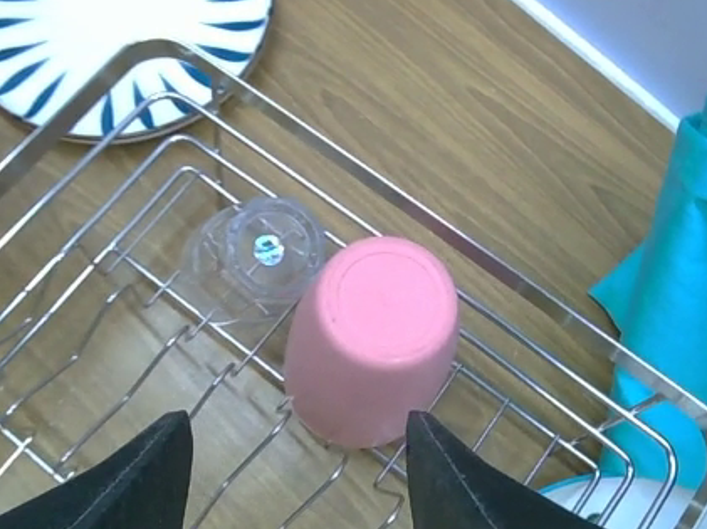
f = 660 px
1. Determine which of the blue-striped plate seen at (x=47, y=5) and the dish rack seen at (x=37, y=333) is farther from the gripper's fingertips and name it. Format: JSON
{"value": "blue-striped plate"}
2. Moving the blue-striped plate seen at (x=47, y=5) horizontally to reach the pink cup: right or left? Format: JSON
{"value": "right"}
3. Picture-wise, is the pink cup up or down from the blue-striped plate seen at (x=47, y=5)? Format: JSON
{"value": "down"}
4. Will the fingertips stop short of the pink cup if the gripper is pushed forward 40 mm? Format: JSON
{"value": true}
